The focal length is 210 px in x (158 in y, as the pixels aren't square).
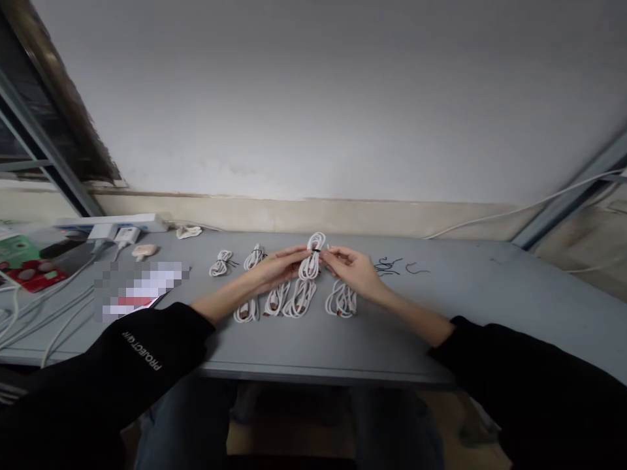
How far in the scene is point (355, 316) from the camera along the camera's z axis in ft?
1.102

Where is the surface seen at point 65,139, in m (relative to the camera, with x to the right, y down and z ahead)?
(-0.535, -0.275, 0.373)

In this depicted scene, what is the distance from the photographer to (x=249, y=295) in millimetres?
292

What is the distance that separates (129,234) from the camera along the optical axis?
44.4cm

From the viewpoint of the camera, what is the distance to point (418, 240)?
1.987ft

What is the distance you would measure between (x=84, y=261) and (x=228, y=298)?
0.374 metres

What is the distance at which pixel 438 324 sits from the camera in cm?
26.7

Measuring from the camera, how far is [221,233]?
53.4cm

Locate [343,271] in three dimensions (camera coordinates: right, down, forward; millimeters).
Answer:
(41, 71, 309)

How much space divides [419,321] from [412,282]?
14.7 centimetres

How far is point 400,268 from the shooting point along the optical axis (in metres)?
0.460

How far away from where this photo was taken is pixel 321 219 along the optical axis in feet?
1.793

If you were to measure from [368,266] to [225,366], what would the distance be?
253mm

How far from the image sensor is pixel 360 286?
300mm

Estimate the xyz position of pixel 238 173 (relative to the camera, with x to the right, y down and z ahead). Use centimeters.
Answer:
(-17.6, -18.9, 46.2)

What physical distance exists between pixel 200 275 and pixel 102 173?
0.423 metres
